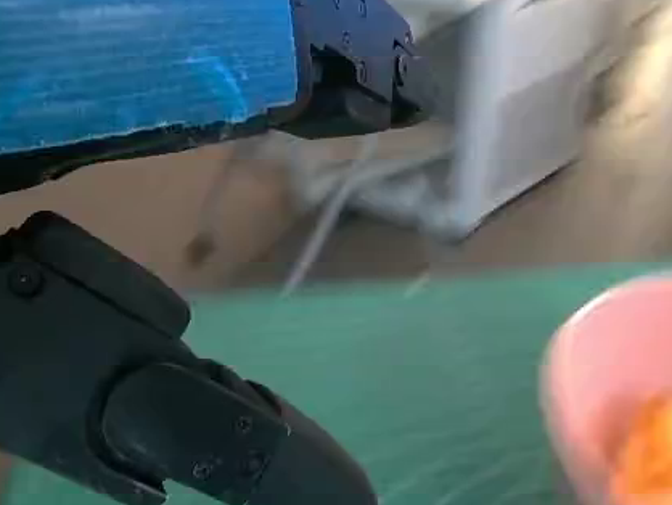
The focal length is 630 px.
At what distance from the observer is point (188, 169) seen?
1978 millimetres

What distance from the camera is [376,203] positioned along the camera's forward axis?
1.760 meters

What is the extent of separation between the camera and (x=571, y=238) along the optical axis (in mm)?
1641

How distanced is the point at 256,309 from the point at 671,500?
0.879 feet

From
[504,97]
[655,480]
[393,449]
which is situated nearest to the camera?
[655,480]

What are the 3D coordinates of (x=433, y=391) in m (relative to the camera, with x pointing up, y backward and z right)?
(-0.082, -0.385, 0.057)

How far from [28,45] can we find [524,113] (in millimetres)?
1724

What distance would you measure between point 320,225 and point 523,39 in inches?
29.13

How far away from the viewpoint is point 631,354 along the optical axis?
12.48 inches

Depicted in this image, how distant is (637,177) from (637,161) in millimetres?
123

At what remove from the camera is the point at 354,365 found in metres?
0.401

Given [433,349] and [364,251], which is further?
[364,251]

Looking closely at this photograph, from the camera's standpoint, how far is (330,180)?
119.6 centimetres

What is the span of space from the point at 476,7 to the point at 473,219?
0.562m

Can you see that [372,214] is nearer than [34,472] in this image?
No

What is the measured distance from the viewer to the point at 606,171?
196.5 centimetres

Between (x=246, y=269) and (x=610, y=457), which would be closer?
(x=610, y=457)

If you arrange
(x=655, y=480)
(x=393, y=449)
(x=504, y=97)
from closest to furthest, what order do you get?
(x=655, y=480) < (x=393, y=449) < (x=504, y=97)

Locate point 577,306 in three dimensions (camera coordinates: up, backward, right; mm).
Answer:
(-38, -459, 171)

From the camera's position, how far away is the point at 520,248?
5.260 ft

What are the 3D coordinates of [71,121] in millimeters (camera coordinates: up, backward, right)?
(13, -58, -25)

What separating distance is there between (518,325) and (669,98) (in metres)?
2.440

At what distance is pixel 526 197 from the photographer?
5.987 ft
